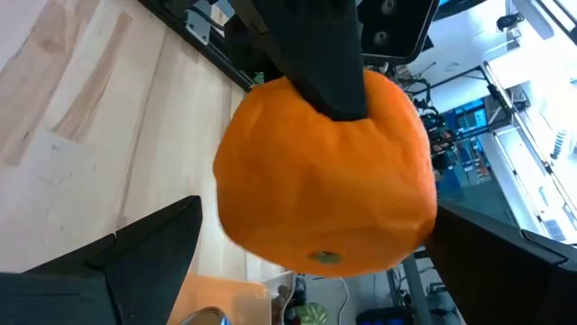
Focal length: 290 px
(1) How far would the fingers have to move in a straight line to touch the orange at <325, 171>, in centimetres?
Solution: 4.2
